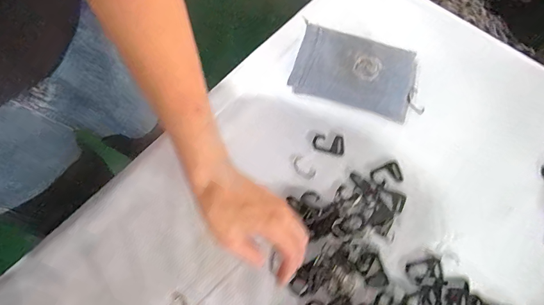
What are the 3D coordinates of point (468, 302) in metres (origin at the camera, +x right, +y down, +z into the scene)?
(0.226, 0.173, 0.419)

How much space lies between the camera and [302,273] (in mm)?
433

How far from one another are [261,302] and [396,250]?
0.571ft

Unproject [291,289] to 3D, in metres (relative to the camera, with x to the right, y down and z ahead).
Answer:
(0.022, 0.159, 0.421)

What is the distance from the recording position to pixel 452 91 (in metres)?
0.55

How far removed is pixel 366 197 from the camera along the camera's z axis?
18.50 inches

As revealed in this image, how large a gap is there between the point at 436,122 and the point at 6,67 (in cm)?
50.7

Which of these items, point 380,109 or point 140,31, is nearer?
point 140,31

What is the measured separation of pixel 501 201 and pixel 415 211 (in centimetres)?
11.0

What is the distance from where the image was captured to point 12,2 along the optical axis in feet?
1.00

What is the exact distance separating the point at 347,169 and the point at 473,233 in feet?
0.55

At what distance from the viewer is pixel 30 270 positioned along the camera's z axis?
1.389ft

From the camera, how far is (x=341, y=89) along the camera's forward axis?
51.4cm

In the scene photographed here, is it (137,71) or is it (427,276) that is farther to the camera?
(427,276)

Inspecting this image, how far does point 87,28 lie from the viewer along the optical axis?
378 mm

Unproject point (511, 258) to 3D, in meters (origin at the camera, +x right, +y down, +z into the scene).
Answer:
(0.286, 0.127, 0.438)

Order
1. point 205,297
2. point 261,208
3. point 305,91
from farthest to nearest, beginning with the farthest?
point 305,91 → point 205,297 → point 261,208

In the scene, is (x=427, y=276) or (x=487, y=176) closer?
(x=427, y=276)

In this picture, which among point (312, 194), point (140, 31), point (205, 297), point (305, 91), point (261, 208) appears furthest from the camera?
point (305, 91)

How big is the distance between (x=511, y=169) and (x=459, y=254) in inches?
5.63

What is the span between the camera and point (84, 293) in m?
0.42

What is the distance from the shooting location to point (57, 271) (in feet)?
1.40

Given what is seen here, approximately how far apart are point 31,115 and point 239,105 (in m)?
0.25
